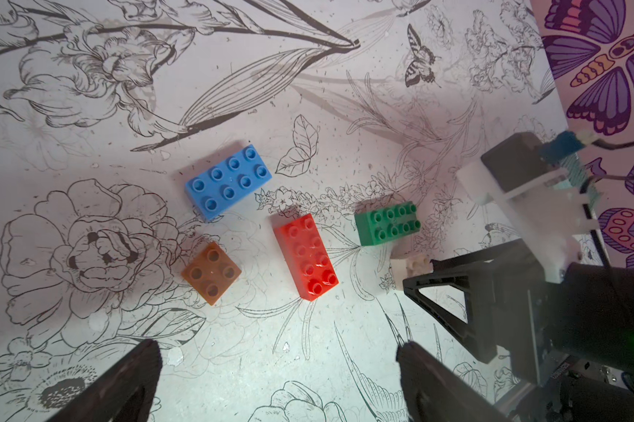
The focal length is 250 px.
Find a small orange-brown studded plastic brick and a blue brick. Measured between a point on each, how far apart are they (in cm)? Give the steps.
Small orange-brown studded plastic brick: at (213, 272), depth ≈ 18.1 cm
Blue brick: at (230, 180), depth ≈ 19.5 cm
Offset across the image ≈ 6.5 cm
Depth offset = 19.5 − 18.1 = 1.4 cm
Total distance = √(offset across the image² + depth offset²) = √(6.5² + 1.4²) = 6.6 cm
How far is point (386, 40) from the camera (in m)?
0.313
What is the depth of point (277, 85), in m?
0.246
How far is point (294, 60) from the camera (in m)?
0.258
